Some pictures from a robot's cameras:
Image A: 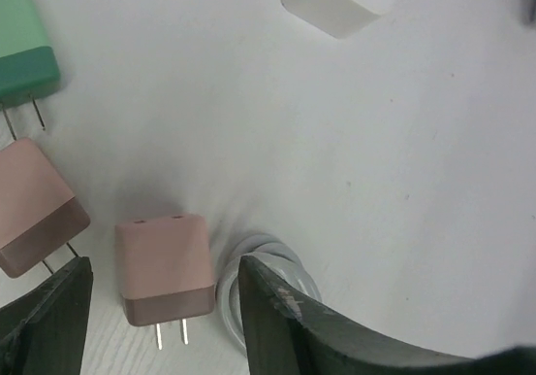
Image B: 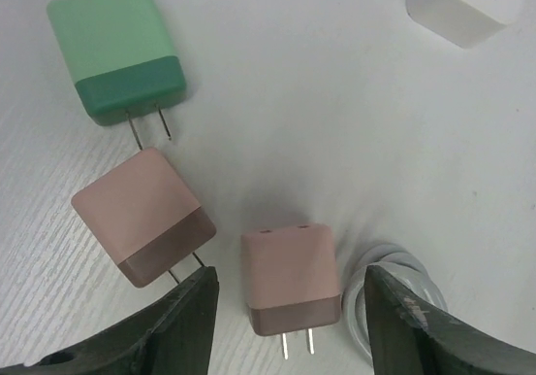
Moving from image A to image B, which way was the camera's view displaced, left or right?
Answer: left
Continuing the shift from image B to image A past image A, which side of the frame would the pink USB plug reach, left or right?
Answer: left
